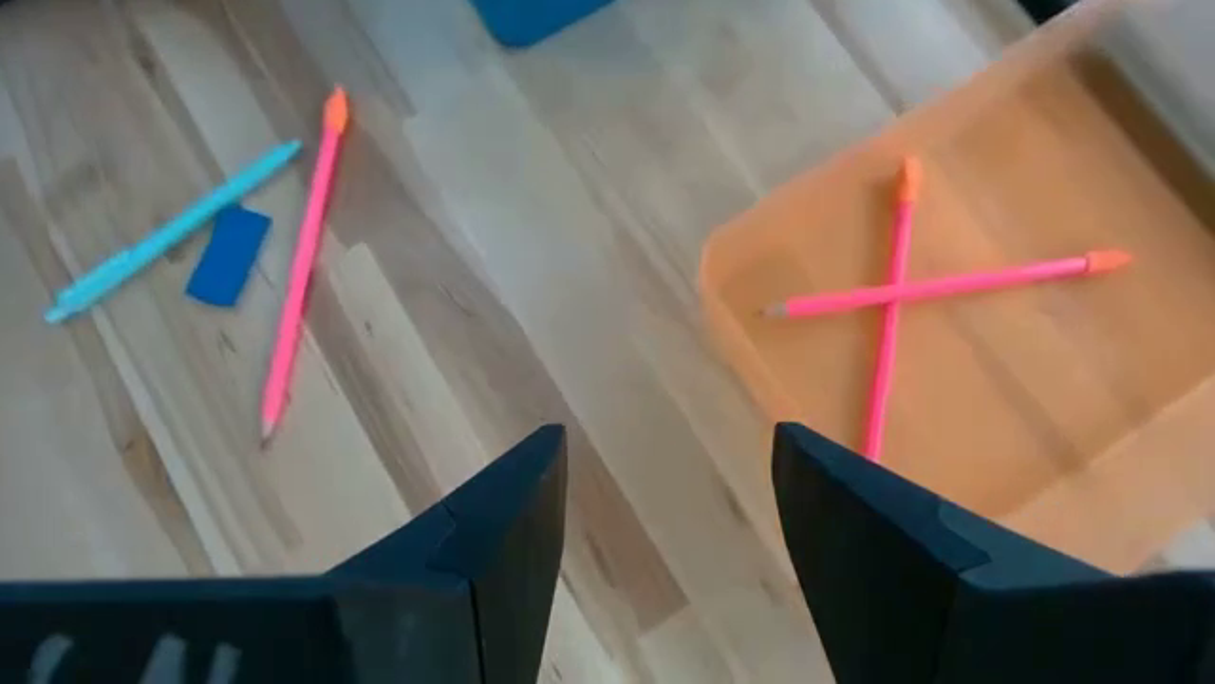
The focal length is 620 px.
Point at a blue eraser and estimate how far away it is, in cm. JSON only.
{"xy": [242, 227], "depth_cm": 30.6}
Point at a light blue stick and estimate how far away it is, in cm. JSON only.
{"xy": [124, 265], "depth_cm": 30.0}
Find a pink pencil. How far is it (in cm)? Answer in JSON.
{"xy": [335, 105], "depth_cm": 31.4}
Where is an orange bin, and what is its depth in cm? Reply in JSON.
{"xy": [1052, 424], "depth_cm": 29.4}
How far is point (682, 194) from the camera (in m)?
0.315
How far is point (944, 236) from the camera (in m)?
0.311
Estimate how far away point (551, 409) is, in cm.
29.4
